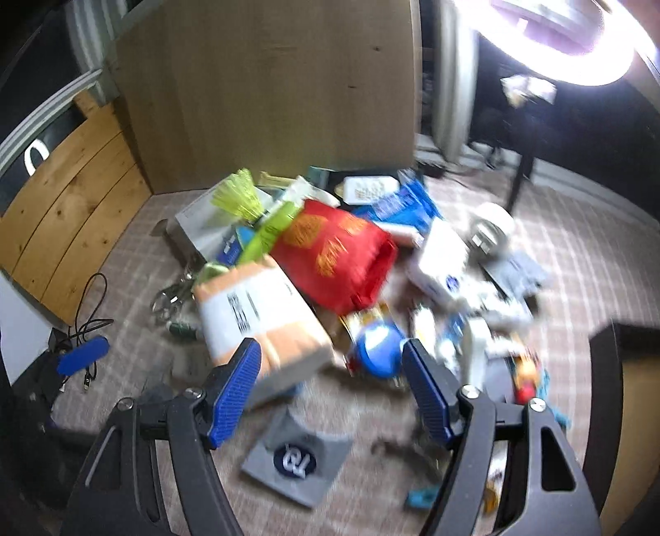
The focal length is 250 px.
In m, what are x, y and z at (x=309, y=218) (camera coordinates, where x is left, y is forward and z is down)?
(0.022, 0.249, -0.057)

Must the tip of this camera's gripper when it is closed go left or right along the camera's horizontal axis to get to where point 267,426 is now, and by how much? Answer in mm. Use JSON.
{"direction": "left", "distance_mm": 58}

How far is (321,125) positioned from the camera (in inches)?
11.92

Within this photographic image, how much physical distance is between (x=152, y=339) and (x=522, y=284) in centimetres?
43.6

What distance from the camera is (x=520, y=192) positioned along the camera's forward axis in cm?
32.1

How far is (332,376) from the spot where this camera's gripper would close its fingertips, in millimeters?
104

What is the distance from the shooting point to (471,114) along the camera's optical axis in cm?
32.5

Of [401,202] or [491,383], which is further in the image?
[401,202]

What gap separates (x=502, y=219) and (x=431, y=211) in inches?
3.41

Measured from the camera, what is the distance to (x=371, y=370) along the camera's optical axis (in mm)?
193

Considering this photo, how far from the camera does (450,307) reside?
23.8 cm

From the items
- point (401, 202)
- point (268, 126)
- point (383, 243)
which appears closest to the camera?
point (383, 243)

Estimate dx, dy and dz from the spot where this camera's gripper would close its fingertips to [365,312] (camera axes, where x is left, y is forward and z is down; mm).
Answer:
(-30, 102, -2)

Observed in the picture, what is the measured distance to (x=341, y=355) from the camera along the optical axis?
0.724ft

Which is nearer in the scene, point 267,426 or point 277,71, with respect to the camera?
point 267,426

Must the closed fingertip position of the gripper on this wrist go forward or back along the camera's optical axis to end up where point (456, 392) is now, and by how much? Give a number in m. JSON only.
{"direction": "back", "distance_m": 0.057}

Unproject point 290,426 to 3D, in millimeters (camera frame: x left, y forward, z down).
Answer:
(33, 181, 124)

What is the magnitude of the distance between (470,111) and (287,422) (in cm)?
50.9

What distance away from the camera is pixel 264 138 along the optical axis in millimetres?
334

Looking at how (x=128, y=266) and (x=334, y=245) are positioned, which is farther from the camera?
(x=128, y=266)

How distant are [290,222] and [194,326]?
0.519 feet

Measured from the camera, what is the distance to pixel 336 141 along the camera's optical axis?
12.39 inches

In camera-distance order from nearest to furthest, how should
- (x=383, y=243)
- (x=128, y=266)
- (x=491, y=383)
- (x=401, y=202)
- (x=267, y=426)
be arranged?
(x=491, y=383)
(x=267, y=426)
(x=383, y=243)
(x=401, y=202)
(x=128, y=266)

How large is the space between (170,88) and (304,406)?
51.5cm

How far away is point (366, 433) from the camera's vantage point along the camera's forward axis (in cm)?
18.5

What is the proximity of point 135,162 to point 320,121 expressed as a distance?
1.490ft

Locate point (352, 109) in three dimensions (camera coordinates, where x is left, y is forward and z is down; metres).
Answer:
(-0.027, 0.276, -0.214)
